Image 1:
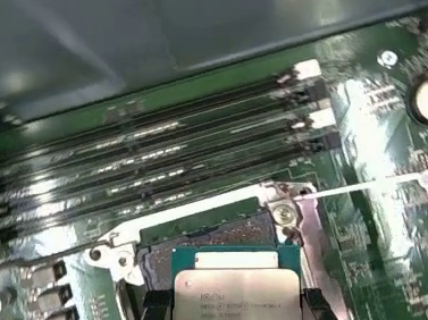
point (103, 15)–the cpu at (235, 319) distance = 0.104 m
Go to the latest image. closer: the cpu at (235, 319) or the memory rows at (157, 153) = the cpu
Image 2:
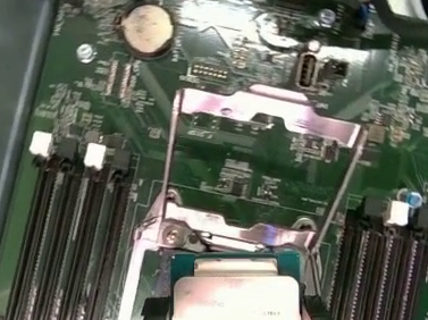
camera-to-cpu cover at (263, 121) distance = 0.185 m
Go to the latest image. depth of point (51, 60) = 0.183 m
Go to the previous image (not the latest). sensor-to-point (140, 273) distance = 0.193 m
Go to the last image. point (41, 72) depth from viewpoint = 0.184 m
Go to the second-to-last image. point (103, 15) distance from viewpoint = 0.104 m
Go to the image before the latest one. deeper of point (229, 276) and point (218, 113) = point (218, 113)
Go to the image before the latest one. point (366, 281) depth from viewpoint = 0.197 m
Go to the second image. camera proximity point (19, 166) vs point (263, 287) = point (263, 287)
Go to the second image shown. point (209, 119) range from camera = 0.184 m
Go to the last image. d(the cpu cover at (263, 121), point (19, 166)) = 0.100 m
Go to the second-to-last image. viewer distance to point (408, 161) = 0.198 m
